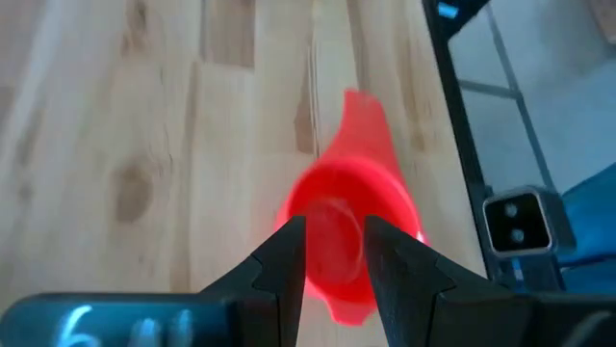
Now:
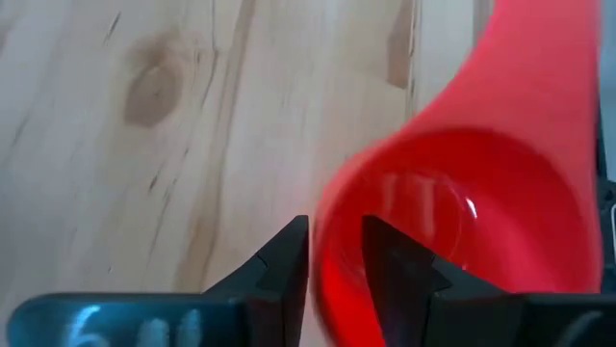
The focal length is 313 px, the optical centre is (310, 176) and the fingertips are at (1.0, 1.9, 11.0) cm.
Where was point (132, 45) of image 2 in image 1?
[113, 170]
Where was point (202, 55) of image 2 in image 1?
[163, 164]
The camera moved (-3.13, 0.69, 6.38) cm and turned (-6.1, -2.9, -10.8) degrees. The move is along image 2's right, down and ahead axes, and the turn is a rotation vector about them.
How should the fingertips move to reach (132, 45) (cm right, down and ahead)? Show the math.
In image 1: (113, 170)
Lens distortion: small
With the camera's turn undone = (113, 170) rotated by (6.1, 2.9, 10.8) degrees = (139, 102)
Shift in y = 102 − 45 = 57 px
Pixels from centre = 102 − 176 = -74 px
Depth = (focal length × move down − pixels from centre × move ahead) ÷ shift = (313 × 0.69 − (-74) × 6.38) ÷ 57 = (215.97 − (-472.12)) ÷ 57 = 688.09 ÷ 57 = 12.1 cm
Right of the camera = (x − centre x) × depth ÷ focal length = (132 − 310) × 12.1 ÷ 313 = -6.9 cm
Down from the camera = (y − centre y) × depth ÷ focal length = (45 − 176) × 12.1 ÷ 313 = -5.1 cm
Offset = (right, down, depth) − fingertips = (-6.9, -5.1, 12.1) − (1.0, 1.9, 11.0) = (-7.9, -7.0, 1.1) cm
Is that point where the fingertips would close? no
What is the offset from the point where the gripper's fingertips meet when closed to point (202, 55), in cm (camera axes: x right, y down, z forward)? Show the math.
In image 1: (163, 164)
Lens distortion: small
With the camera's turn undone = (163, 164) rotated by (6.1, 2.9, 10.8) degrees = (188, 105)
Shift in y = 105 − 55 = 50 px
Pixels from centre = 105 − 176 = -71 px
Depth = (focal length × move down − pixels from centre × move ahead) ÷ shift = (313 × 0.69 − (-71) × 6.38) ÷ 50 = (215.97 − (-452.98)) ÷ 50 = 668.95 ÷ 50 = 13.4 cm
Right of the camera = (x − centre x) × depth ÷ focal length = (202 − 310) × 13.4 ÷ 313 = -4.6 cm
Down from the camera = (y − centre y) × depth ÷ focal length = (55 − 176) × 13.4 ÷ 313 = -5.2 cm
Offset = (right, down, depth) − fingertips = (-4.6, -5.2, 13.4) − (1.0, 1.9, 11.0) = (-5.6, -7.1, 2.4) cm
Is that point where the fingertips would close? no
